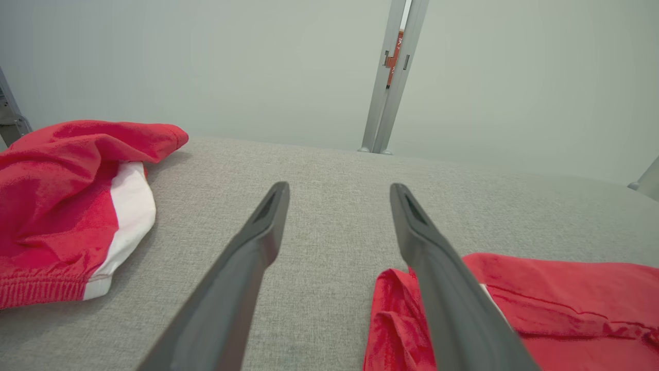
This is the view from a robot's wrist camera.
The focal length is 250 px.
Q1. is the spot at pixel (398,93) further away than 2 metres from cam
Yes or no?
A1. no

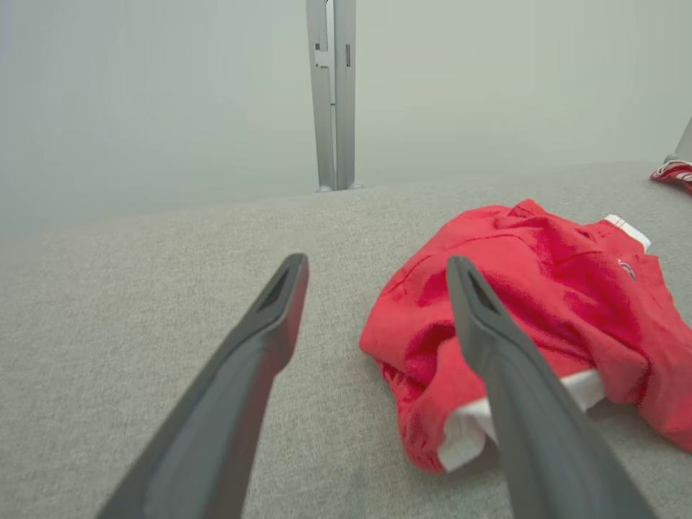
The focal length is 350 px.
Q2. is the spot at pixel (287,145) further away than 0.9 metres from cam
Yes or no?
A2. no

